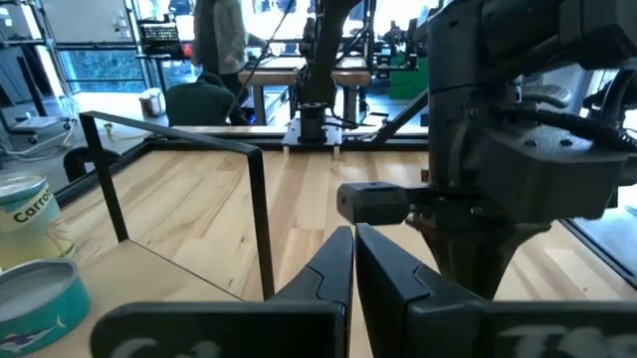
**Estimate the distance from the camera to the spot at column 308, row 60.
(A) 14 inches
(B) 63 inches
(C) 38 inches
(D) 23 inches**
D

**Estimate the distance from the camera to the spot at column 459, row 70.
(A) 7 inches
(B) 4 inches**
A

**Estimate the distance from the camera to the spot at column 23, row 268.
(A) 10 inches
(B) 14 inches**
A

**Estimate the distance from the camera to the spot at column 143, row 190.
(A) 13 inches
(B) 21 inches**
B

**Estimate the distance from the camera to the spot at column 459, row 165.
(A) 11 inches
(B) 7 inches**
B

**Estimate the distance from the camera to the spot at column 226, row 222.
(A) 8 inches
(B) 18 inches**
B

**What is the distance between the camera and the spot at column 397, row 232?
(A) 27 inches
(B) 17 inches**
B

